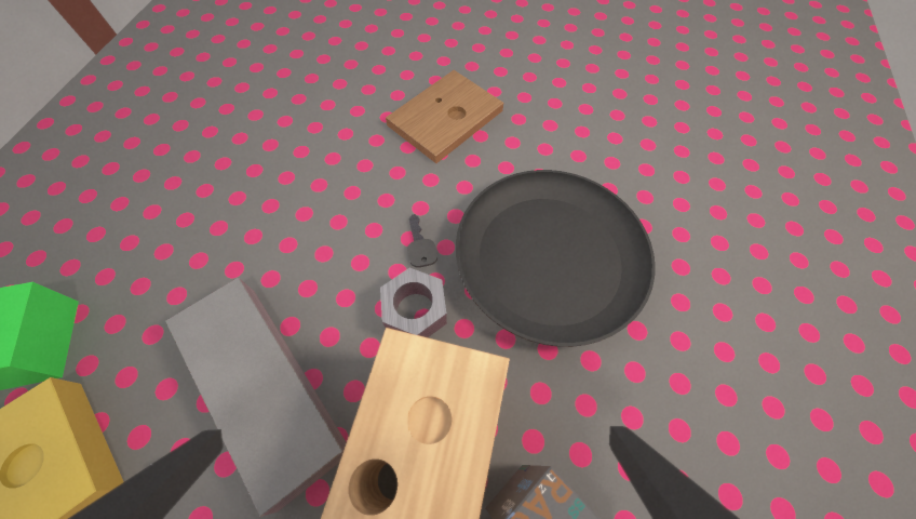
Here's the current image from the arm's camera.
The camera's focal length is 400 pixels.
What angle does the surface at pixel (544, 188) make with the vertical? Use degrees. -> Roughly 62 deg.
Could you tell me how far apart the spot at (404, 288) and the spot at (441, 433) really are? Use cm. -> Roughly 10.4 cm.
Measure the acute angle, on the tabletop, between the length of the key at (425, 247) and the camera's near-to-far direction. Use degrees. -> Roughly 15 deg.
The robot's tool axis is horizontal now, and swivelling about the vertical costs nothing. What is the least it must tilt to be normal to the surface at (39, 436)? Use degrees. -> Roughly 90 deg.
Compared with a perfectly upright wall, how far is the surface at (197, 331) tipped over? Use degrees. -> Roughly 90 deg.
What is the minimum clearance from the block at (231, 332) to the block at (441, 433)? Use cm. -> Roughly 1.2 cm.
